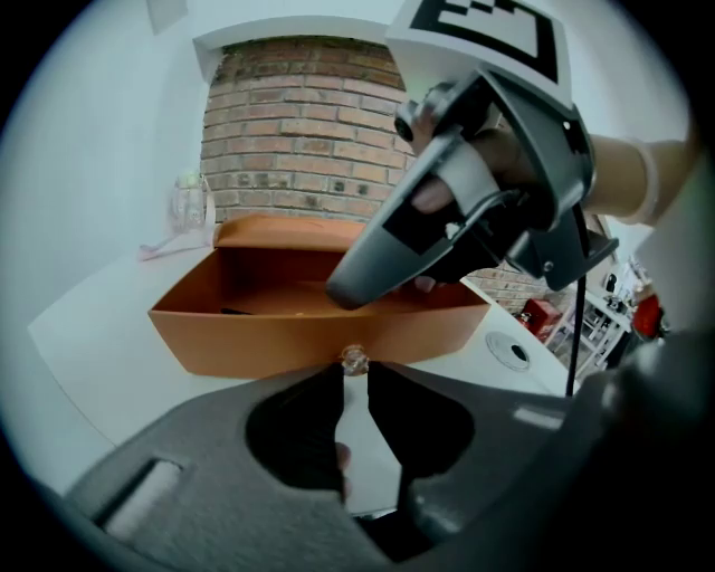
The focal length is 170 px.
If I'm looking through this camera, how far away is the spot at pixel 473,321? About 12.9 cm
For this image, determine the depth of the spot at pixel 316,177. About 48.1 cm
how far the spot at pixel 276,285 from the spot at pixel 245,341 About 13.4 cm
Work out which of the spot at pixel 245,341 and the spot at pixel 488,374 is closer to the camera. The spot at pixel 245,341
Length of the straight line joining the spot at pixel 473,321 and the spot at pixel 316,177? About 56.1 cm
